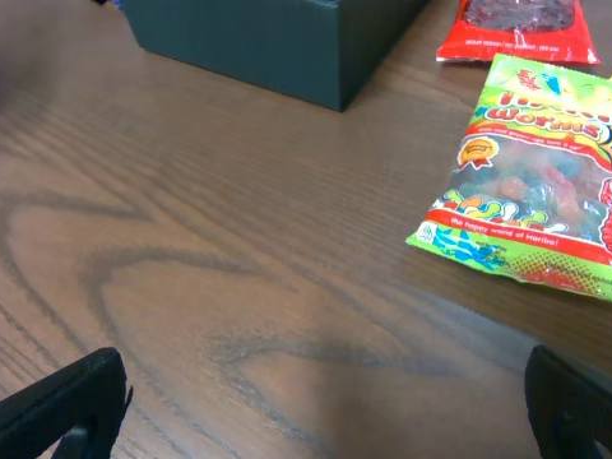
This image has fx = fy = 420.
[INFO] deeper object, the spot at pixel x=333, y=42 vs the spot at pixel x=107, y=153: the spot at pixel x=107, y=153
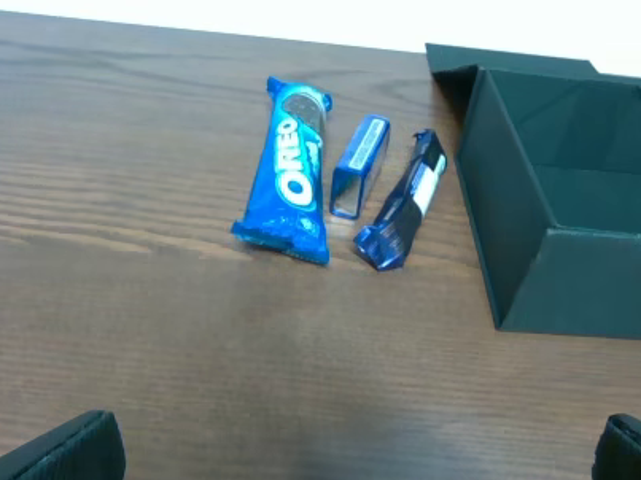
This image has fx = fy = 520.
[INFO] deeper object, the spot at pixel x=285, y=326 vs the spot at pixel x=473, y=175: the spot at pixel x=473, y=175
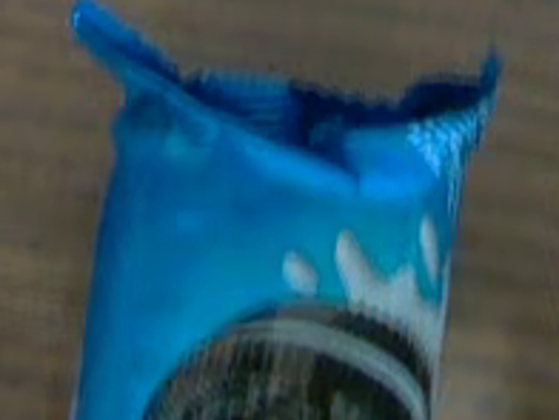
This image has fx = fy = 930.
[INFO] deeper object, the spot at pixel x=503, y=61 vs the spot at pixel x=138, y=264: the spot at pixel x=503, y=61
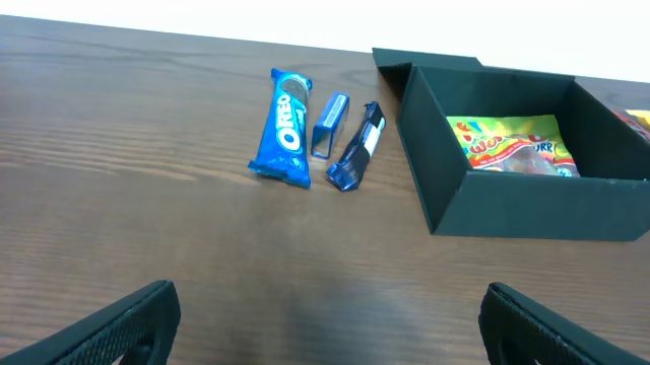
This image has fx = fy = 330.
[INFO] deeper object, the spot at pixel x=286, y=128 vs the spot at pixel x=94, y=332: the spot at pixel x=286, y=128
